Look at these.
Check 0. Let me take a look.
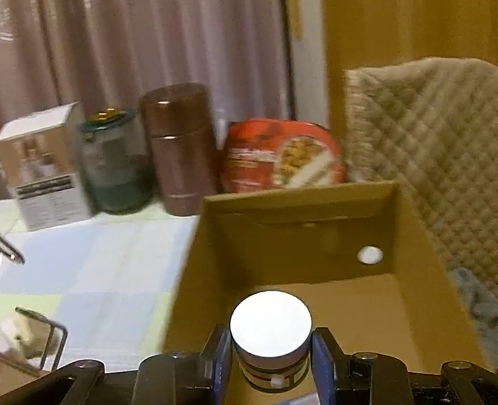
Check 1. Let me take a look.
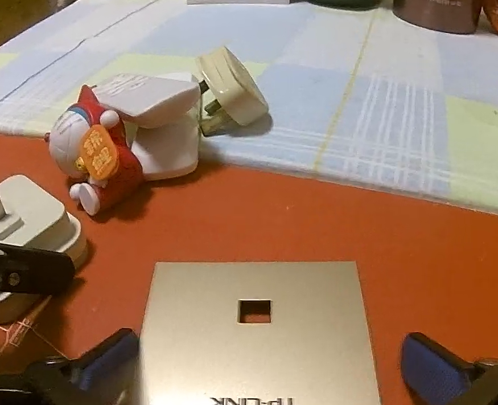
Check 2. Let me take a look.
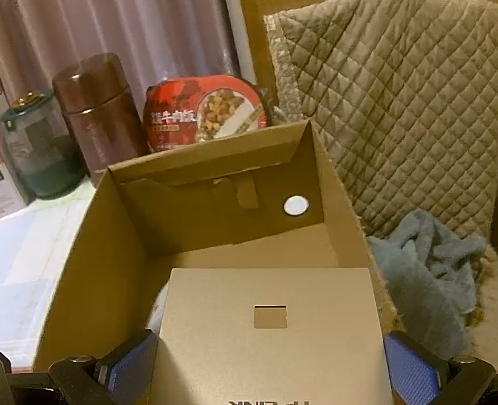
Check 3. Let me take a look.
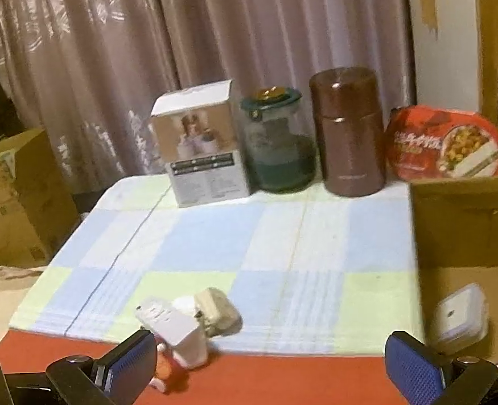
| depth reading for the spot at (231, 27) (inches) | 58.7 |
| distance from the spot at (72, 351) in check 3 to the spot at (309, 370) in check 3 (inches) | 12.4 |
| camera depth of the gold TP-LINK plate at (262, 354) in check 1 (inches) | 5.6 |
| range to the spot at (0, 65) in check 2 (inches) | 51.2 |
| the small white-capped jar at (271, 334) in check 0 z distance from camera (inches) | 5.3 |
